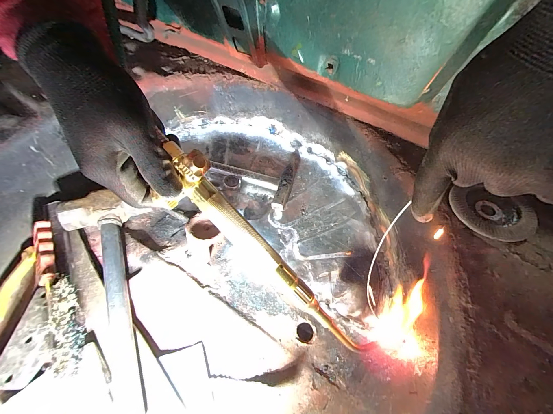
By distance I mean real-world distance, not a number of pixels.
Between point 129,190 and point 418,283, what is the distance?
1.097ft

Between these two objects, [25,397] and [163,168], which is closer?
[163,168]

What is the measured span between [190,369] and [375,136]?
1.356 feet

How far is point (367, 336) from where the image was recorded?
0.341 m

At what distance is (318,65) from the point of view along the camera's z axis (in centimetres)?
35.4

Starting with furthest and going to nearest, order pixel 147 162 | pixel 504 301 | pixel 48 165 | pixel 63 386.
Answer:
pixel 48 165 → pixel 63 386 → pixel 504 301 → pixel 147 162

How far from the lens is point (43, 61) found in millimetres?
184

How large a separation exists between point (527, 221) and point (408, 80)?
20.9 centimetres

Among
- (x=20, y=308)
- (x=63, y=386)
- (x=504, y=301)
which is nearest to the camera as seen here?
(x=504, y=301)

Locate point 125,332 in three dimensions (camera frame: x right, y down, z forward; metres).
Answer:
(-0.190, 0.157, 0.314)

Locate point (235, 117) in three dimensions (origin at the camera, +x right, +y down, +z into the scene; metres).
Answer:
(-0.085, -0.185, 0.519)

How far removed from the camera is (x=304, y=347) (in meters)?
0.346

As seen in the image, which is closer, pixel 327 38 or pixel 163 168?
pixel 163 168

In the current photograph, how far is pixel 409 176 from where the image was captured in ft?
1.110

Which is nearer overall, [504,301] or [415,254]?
[504,301]

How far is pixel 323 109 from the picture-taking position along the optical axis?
0.429 m

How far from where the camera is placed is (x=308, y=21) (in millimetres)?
318

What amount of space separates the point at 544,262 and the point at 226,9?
48.9cm

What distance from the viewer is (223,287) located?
0.362 m

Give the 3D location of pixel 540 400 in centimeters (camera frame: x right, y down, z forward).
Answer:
(21.2, 15.5, 20.1)

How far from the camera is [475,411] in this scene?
0.197 metres

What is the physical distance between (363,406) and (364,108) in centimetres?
39.8
